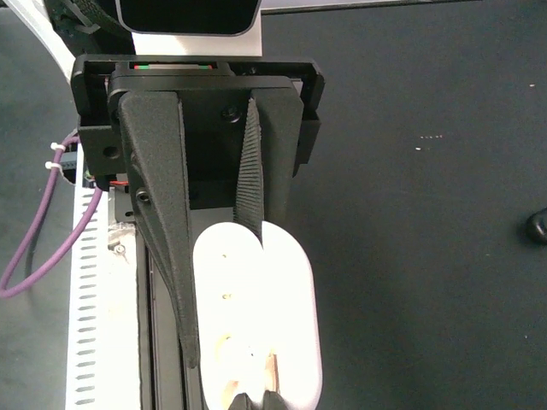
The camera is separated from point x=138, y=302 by 381mm.
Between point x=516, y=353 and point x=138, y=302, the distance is 398mm.
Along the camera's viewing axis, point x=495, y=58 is 585mm out.
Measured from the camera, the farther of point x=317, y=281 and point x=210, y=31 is point x=317, y=281.
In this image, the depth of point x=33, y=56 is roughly 507mm.
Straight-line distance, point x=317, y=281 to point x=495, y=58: 458mm.
